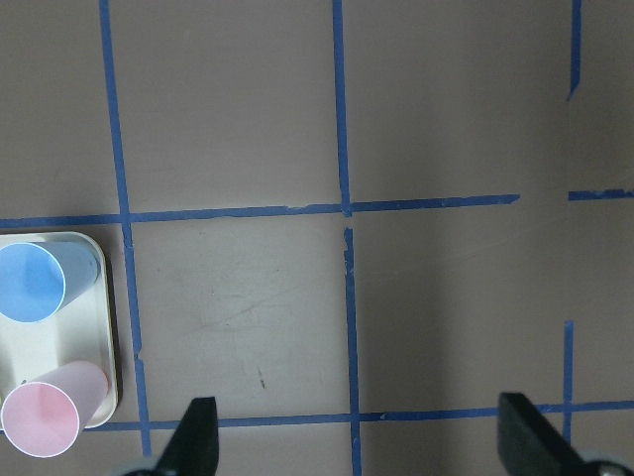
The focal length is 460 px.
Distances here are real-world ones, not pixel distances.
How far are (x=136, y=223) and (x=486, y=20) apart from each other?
42.6 cm

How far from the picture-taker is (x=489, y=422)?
0.523 metres

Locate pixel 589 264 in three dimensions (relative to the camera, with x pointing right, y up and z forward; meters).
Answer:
(0.294, -0.027, 0.500)

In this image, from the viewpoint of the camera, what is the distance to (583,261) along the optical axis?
50.0 cm

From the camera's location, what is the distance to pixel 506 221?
496 millimetres

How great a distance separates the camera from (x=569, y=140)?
0.485 m

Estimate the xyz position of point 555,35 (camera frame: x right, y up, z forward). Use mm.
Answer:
(243, 211, 472)

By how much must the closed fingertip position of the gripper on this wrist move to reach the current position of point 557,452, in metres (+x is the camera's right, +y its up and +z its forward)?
(0.045, 0.006, -0.049)

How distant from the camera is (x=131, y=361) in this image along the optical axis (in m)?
0.519

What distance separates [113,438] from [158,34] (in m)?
0.451

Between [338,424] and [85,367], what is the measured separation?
0.940ft

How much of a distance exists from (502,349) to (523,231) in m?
0.133

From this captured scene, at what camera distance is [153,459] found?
532 mm

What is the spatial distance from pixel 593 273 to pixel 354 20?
37.3 cm

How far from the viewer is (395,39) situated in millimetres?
474

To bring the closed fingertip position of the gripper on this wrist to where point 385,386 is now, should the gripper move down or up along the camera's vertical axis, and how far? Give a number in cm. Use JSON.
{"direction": "down", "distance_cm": 10.8}

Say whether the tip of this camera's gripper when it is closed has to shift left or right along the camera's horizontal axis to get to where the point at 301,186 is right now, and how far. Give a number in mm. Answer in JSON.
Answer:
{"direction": "left", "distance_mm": 32}

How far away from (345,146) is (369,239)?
0.103m

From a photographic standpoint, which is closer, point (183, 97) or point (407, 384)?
point (183, 97)

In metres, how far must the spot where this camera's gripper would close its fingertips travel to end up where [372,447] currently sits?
0.413

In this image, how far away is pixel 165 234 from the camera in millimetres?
501

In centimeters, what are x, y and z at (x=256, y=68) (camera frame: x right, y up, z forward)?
(-6.6, 17.8, 47.9)

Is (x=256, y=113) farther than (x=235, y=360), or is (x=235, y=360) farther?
(x=235, y=360)

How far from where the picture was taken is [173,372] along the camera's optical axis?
0.520 m
